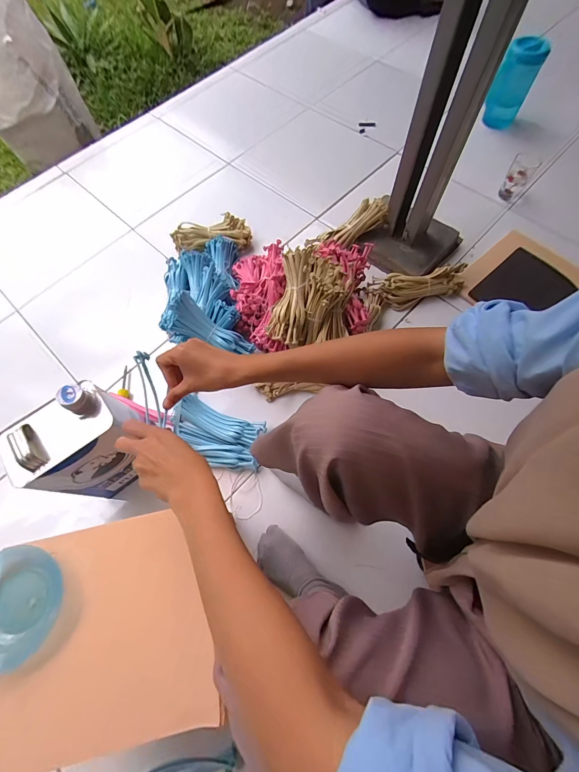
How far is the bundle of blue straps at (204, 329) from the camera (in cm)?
75.4
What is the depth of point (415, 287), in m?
0.821
